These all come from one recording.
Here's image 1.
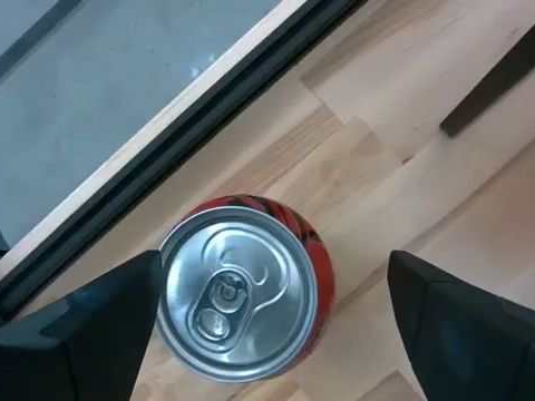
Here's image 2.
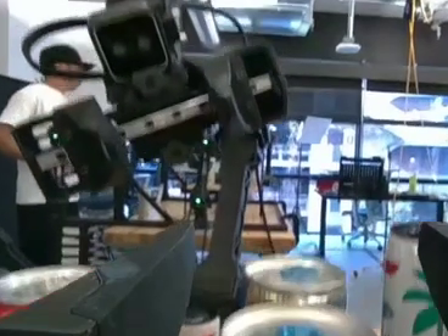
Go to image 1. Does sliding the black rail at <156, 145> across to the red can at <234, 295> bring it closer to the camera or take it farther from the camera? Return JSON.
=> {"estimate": "closer"}
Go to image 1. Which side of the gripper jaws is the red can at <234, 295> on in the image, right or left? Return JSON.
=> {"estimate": "left"}
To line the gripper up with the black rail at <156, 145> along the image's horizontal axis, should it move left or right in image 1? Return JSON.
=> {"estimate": "left"}
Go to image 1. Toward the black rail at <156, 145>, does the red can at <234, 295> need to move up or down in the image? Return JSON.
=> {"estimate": "up"}
